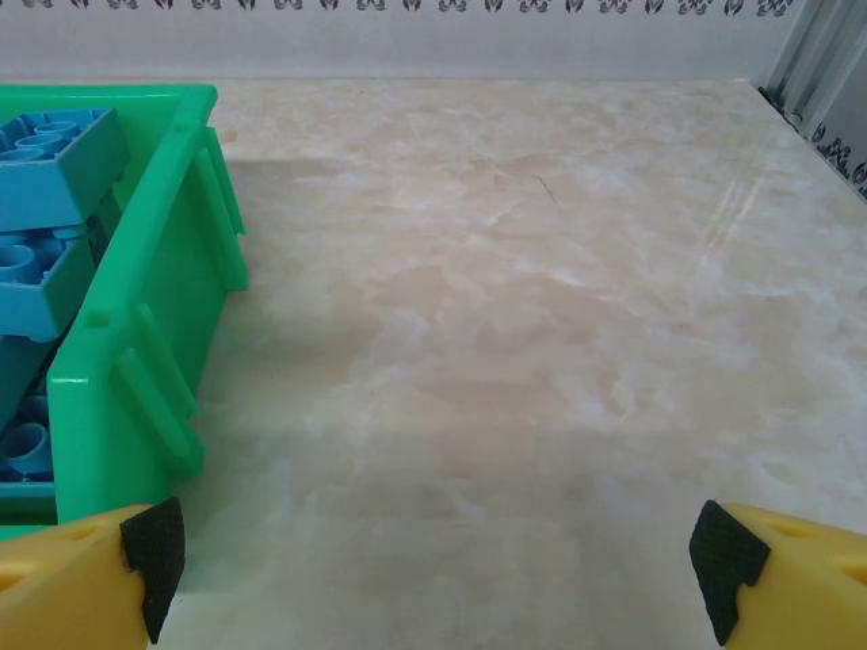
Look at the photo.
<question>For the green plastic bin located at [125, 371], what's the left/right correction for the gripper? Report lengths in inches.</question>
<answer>From here, 2.9 inches left.</answer>
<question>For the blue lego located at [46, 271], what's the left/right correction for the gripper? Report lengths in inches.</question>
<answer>From here, 4.5 inches left.</answer>
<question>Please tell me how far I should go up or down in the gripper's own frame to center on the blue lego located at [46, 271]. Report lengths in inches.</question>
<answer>You'd move 0.8 inches up.</answer>
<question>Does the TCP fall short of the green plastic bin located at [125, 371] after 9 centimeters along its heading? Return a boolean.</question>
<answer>False</answer>
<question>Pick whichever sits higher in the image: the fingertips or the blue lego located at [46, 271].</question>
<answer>The blue lego located at [46, 271] is higher in the image.</answer>
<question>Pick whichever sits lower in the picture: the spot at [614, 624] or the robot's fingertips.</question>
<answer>In the picture, the spot at [614, 624] appears lower than the robot's fingertips.</answer>
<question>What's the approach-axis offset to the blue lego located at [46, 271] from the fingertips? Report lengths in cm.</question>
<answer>About 8.0 centimeters along the axis.</answer>
